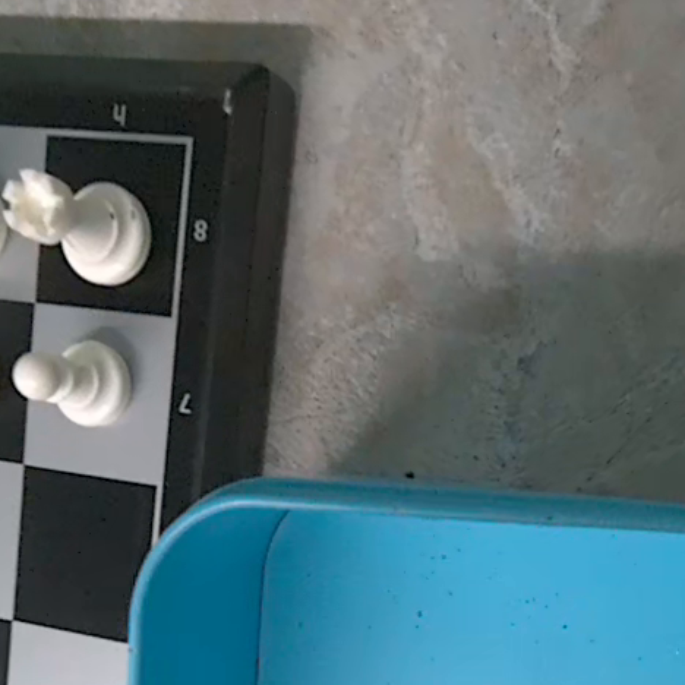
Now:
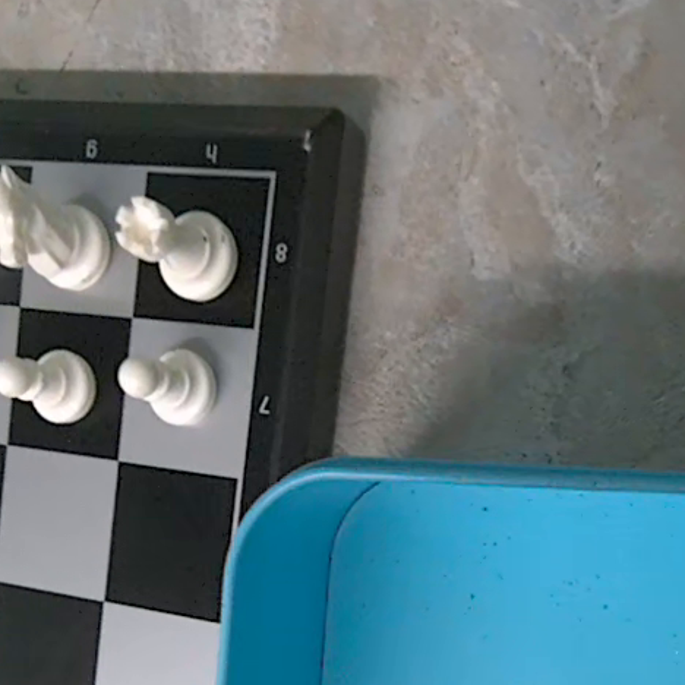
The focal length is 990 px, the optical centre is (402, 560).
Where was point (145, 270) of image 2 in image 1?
[46, 250]
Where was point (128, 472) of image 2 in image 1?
[34, 476]
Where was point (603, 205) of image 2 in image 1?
[562, 177]
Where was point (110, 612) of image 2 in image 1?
[19, 632]
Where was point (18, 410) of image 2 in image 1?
out of view
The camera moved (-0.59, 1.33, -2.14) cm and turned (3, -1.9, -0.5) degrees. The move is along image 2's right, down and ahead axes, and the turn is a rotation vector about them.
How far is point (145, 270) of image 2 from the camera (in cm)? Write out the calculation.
Same point in image 1: (46, 250)
Lens distortion: small, but non-square pixels can throw off triangulation
Estimated depth ≈ 22.9 cm
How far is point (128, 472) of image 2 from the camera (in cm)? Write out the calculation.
Same point in image 1: (34, 476)
Lens distortion: small
Corrected for the turn = (34, 476) rotated by (-3, 1.9, 0.5) degrees = (73, 526)
Parallax in x = 73 - 128 = -55 px
Pixels from centre = 73 - 402 = -329 px
Depth = (focal length · move right - pixels from centre · move ahead) / parallax = (990 · (-0.59) - (-329) · (-2.14)) / (-55) = (-584.1 - 704.06) / (-55) = -1288.16 / (-55) = 23.4 cm
